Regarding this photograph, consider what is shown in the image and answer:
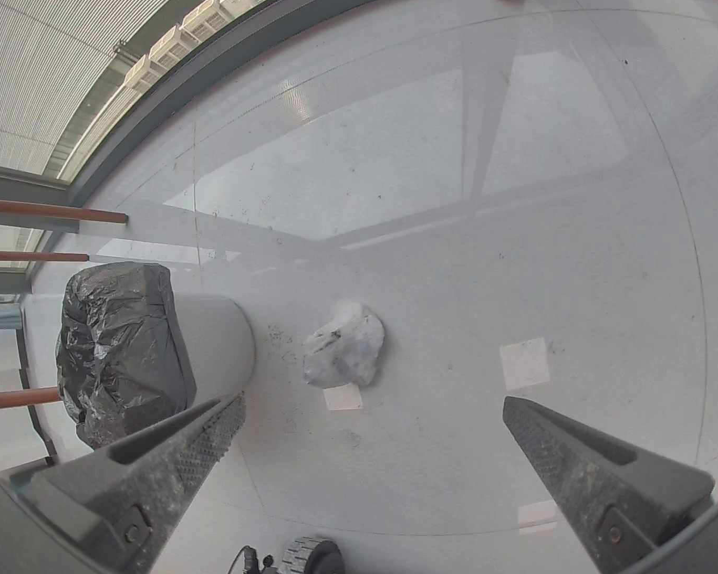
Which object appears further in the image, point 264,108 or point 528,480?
point 264,108

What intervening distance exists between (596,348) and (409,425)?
0.255 metres

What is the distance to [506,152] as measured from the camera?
282 millimetres

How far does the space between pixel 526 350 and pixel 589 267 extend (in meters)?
0.124

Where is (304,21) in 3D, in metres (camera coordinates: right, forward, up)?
(-0.110, 0.366, 0.484)

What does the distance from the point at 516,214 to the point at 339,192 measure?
0.232 meters

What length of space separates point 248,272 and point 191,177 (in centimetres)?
25.5

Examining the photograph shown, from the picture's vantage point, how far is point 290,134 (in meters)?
0.390

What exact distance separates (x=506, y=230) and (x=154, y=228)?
26.78 inches

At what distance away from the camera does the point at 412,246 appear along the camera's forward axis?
0.330 metres

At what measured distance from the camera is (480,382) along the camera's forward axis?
12.01 inches

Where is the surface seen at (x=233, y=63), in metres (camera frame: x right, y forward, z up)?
(-0.264, 0.426, 0.449)

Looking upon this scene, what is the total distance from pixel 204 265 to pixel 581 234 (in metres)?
0.580

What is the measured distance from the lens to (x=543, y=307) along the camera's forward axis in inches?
10.88

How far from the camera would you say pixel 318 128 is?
0.372 metres

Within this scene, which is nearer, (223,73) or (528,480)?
(528,480)

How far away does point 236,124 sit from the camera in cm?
43.2

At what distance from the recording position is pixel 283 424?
412 mm

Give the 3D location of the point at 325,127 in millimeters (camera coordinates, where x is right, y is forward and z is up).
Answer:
(-52, 367, 237)

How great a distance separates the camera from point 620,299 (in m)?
0.243

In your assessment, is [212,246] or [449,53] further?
[212,246]
